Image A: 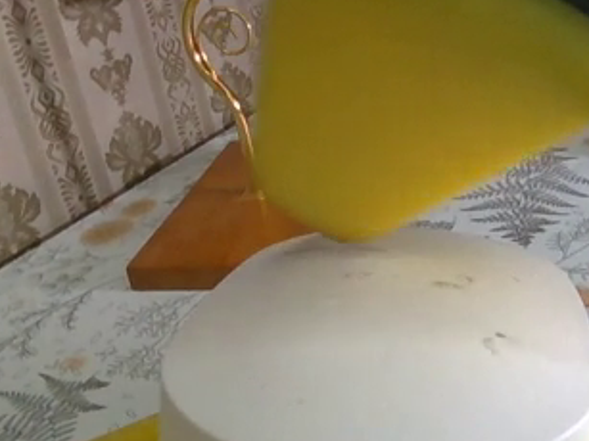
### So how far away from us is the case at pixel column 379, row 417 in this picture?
60mm

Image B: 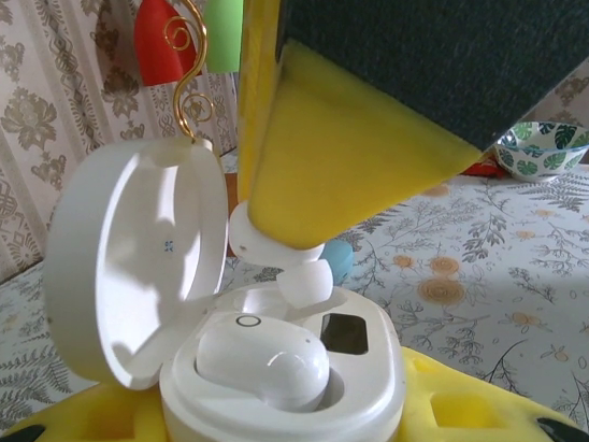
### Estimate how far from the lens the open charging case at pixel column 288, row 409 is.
57mm

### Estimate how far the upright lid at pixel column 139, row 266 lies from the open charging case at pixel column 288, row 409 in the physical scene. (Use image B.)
39mm

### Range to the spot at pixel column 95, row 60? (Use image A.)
648mm

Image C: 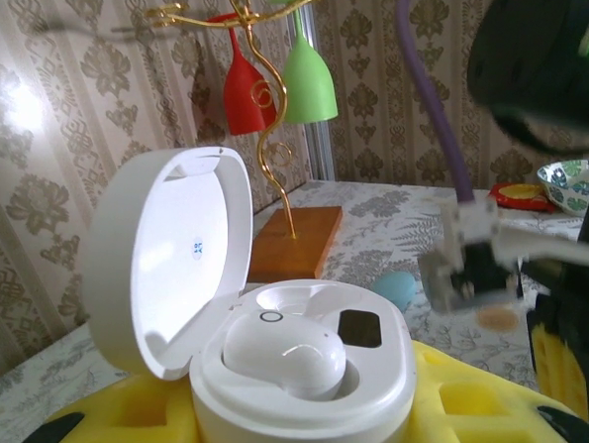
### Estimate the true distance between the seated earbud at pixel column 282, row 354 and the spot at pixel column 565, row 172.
668mm

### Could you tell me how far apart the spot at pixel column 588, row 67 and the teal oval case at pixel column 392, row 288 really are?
311mm

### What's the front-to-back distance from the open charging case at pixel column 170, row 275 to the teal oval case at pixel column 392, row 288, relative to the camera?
334mm

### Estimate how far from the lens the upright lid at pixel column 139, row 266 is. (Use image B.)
78mm

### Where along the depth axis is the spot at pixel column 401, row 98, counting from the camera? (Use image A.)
66mm

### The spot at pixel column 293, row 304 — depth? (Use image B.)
89mm

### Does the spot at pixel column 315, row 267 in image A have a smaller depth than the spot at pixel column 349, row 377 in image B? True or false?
false

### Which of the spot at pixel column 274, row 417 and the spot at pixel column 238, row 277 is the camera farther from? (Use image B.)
the spot at pixel column 238, row 277

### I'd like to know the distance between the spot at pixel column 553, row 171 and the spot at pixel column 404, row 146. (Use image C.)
280mm

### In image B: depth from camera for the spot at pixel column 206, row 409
55mm

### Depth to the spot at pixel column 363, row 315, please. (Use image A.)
75mm

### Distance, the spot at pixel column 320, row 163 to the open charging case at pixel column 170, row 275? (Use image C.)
828mm

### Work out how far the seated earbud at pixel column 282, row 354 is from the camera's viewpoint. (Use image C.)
60mm

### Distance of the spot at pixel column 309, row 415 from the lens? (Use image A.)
60mm

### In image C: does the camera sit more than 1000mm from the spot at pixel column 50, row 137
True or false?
false

